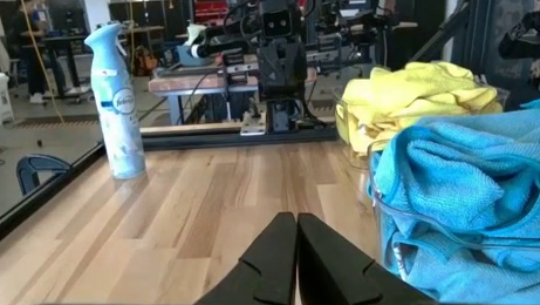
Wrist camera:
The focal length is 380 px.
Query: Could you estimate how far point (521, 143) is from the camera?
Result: 27.9 cm
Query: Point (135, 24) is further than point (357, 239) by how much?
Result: 382.2 cm
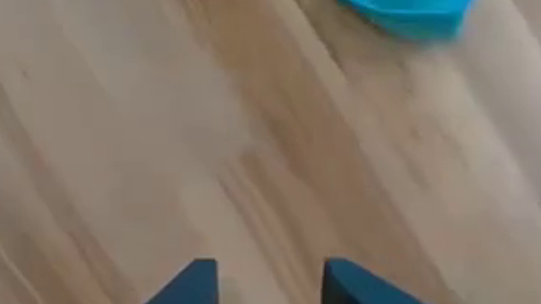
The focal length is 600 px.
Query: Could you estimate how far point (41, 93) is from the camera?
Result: 22.9 cm
